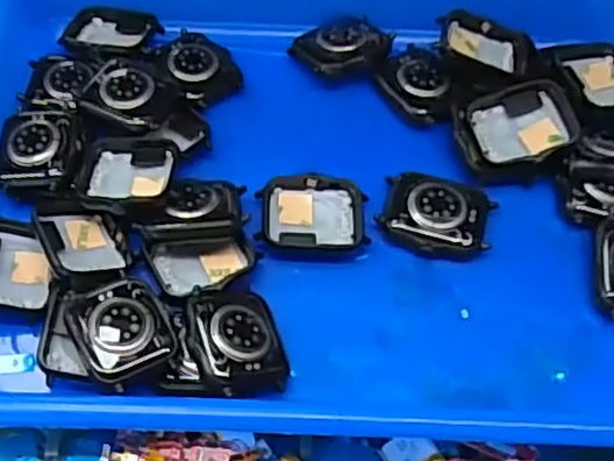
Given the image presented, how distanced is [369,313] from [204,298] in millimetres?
70

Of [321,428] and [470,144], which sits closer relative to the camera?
[321,428]

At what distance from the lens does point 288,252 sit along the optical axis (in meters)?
0.318

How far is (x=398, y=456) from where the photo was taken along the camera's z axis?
283 mm

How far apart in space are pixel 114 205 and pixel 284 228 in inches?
2.90

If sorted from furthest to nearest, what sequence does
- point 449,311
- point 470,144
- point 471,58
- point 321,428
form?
1. point 471,58
2. point 470,144
3. point 449,311
4. point 321,428

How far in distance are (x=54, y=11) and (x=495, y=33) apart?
0.221m

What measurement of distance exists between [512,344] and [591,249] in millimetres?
58

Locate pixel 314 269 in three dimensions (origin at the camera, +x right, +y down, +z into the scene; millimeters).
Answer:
(2, 17, 317)

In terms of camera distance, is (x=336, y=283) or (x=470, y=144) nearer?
(x=336, y=283)

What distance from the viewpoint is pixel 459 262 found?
12.78 inches

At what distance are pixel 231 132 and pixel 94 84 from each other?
67 millimetres

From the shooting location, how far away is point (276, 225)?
12.66 inches

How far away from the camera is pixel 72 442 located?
0.267m

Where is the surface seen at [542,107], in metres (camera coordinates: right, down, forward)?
(0.104, -0.054, 0.362)

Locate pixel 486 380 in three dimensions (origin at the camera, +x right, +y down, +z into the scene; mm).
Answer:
(69, 59, 298)

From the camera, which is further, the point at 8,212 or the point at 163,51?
the point at 163,51

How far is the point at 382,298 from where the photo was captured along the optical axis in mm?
313

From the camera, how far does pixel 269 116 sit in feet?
1.184

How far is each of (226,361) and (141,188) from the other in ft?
0.296

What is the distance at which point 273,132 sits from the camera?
35.7 centimetres

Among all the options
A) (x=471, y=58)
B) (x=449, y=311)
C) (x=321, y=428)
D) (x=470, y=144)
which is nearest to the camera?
(x=321, y=428)

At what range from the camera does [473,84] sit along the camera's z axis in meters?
0.376
